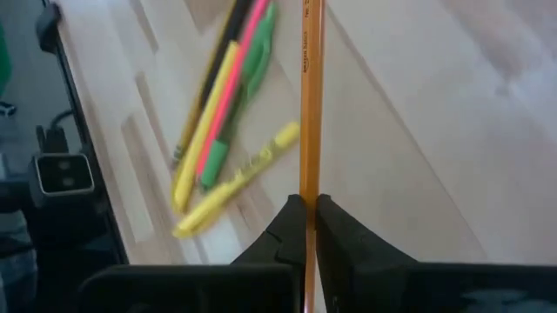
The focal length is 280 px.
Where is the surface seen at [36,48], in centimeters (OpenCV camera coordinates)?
(-32.7, -14.8, 37.8)

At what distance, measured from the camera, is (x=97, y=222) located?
0.299 meters

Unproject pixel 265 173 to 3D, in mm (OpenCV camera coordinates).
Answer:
(-9, 10, 190)

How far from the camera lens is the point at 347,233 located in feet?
0.241

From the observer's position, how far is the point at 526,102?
4.74 inches

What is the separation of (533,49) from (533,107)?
0.024 meters

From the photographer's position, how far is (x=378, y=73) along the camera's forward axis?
0.499ft

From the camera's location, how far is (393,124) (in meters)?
0.148

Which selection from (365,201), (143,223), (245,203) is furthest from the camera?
(143,223)

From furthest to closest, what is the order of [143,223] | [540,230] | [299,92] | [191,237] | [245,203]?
[143,223]
[191,237]
[245,203]
[299,92]
[540,230]

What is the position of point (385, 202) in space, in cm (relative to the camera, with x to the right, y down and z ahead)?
(5.7, 2.4, 15.1)

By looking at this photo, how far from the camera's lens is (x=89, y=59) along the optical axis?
1.018 feet

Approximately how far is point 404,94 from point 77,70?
355 mm

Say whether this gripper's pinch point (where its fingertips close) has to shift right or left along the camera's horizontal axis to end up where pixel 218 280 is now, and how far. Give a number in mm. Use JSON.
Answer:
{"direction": "left", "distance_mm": 18}

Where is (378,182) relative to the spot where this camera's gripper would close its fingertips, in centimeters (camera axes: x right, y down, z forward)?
(4.3, -0.5, 4.4)

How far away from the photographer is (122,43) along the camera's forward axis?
0.906 feet

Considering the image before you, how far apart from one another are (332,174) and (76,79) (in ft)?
1.074

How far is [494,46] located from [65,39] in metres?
0.423

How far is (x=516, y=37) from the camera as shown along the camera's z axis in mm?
122

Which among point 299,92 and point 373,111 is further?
point 299,92

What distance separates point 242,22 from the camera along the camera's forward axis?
0.641 feet

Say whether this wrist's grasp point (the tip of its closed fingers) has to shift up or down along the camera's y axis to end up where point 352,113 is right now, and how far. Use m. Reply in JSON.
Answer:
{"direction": "up", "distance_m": 0.043}

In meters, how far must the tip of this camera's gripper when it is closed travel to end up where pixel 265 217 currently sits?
0.087

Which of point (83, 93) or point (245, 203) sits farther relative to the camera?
point (83, 93)

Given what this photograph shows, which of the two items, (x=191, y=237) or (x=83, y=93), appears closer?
(x=191, y=237)

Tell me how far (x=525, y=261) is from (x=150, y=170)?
10.35 inches

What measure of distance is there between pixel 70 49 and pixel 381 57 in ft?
1.179
